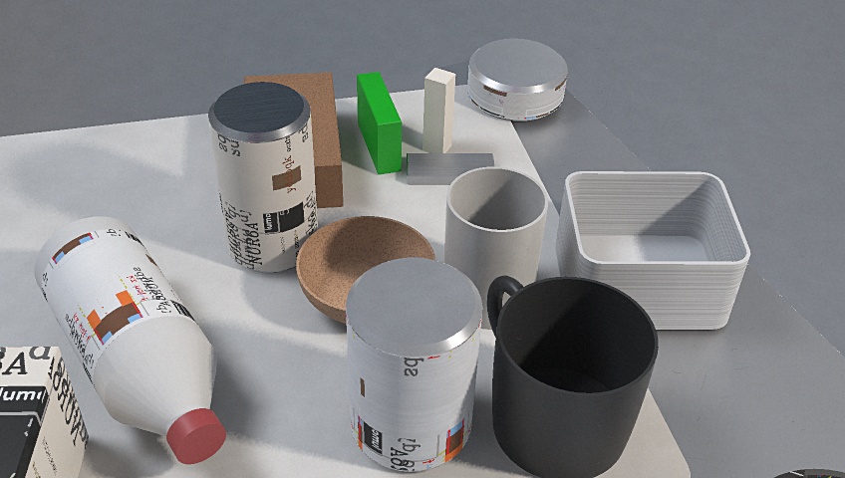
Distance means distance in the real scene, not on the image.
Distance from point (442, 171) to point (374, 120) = 6.7cm
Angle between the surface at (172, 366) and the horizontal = 33 deg
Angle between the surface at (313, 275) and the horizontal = 48 deg
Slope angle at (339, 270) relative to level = 0 deg
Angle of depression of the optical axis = 42 deg
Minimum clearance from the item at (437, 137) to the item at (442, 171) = 0.6cm
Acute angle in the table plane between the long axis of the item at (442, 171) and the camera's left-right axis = 2 deg
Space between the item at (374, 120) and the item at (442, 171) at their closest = 0.4cm
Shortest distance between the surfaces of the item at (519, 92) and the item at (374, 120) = 8.3cm
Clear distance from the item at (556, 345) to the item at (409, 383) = 1.0cm
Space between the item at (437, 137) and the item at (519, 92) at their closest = 5.3cm
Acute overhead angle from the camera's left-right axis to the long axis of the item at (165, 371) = 56 deg
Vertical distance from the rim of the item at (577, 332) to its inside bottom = 7.8cm
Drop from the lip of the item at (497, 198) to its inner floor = 8.2cm
